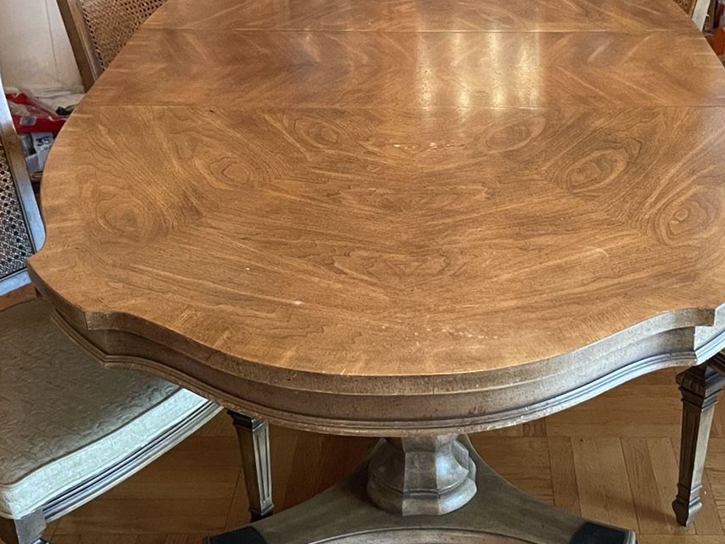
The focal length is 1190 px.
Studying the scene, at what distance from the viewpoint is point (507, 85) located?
1.93m

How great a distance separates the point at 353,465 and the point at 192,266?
0.94m

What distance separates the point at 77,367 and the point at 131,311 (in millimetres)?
485

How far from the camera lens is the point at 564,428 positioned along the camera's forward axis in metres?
2.32

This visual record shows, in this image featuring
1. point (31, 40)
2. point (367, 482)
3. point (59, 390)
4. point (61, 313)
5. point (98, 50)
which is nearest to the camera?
point (61, 313)

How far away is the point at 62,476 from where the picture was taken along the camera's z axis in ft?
5.21

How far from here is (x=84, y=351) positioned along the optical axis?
146cm

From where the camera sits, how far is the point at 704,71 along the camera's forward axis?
1.98m

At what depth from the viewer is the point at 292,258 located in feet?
4.56

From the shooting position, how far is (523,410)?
4.04ft

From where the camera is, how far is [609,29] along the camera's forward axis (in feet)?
7.28

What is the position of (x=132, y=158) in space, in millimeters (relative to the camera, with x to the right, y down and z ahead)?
(-315, -158, 1685)

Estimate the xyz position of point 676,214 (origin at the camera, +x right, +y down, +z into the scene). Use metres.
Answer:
(0.39, -0.07, 1.46)

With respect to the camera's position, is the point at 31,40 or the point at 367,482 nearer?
the point at 367,482

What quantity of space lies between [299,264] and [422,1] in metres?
1.18

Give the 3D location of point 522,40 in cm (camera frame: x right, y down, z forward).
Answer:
(29, -42, 215)

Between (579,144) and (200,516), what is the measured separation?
0.97 metres

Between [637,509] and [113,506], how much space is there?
0.94 meters

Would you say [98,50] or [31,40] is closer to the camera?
[98,50]

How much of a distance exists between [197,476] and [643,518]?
82 centimetres

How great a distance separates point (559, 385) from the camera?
1226mm

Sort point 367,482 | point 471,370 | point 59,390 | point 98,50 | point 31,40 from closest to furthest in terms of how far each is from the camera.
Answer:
point 471,370, point 59,390, point 367,482, point 98,50, point 31,40

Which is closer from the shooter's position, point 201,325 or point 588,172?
point 201,325
